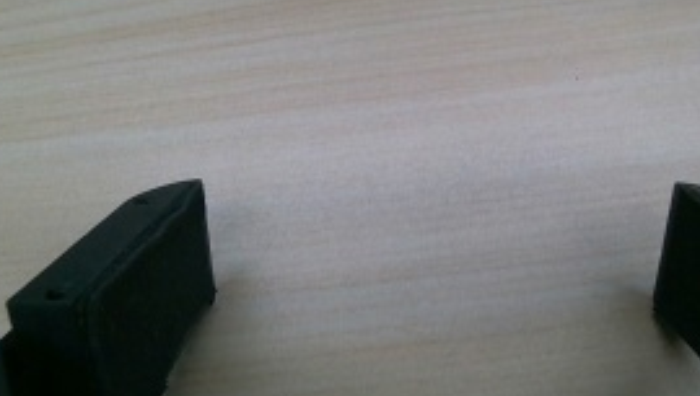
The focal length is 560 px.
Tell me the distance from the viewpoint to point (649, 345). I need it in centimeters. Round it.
Approximately 10 centimeters.
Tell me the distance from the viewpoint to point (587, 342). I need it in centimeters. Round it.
Approximately 10 centimeters.
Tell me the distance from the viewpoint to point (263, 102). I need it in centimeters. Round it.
Approximately 13 centimeters.
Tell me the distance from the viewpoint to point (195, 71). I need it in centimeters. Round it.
Approximately 13 centimeters.
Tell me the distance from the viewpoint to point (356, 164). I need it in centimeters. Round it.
Approximately 12 centimeters.
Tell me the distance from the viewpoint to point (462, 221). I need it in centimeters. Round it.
Approximately 11 centimeters.
